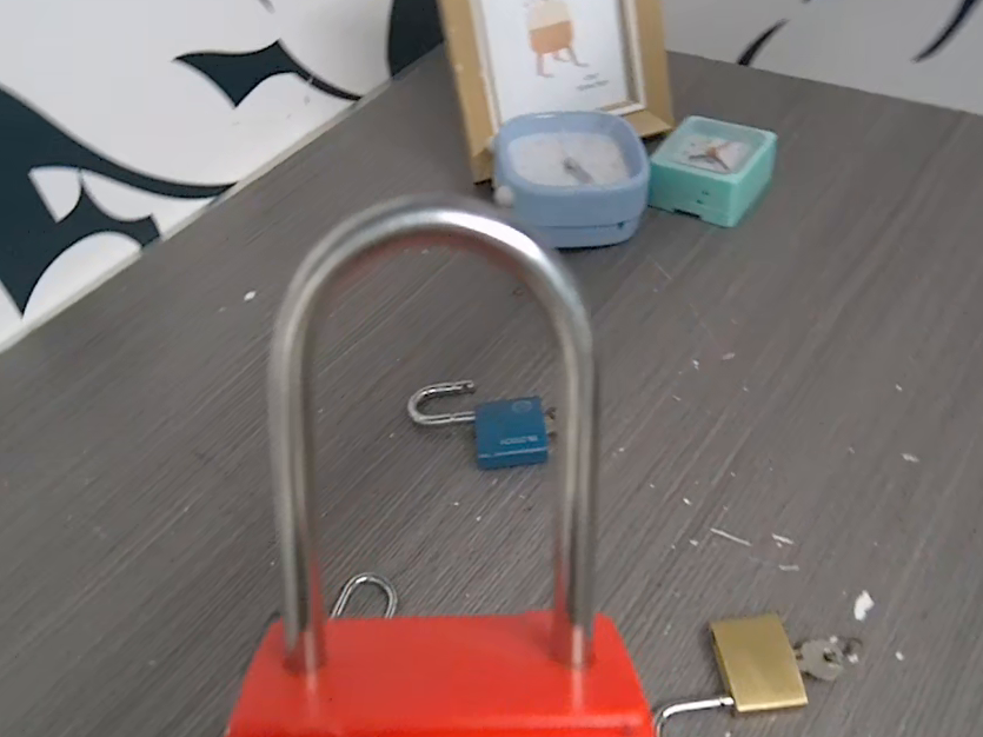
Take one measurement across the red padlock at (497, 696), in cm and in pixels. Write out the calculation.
Physical size ≈ 3.8 cm
Edge pixels: (243, 683), (646, 705)
Apparent size = √((646 − 243)² + (705 − 683)²) = 404 px
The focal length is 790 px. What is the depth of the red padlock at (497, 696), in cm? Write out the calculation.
Depth = focal length × physical size ÷ apparent size = 790 × 3.8 ÷ 404 = 7.4 cm
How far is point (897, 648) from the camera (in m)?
0.309
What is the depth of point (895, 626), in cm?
31.4
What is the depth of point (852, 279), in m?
0.444
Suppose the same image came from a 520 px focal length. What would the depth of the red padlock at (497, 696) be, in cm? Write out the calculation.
Depth = focal length × physical size ÷ apparent size = 520 × 3.8 ÷ 404 = 4.9 cm
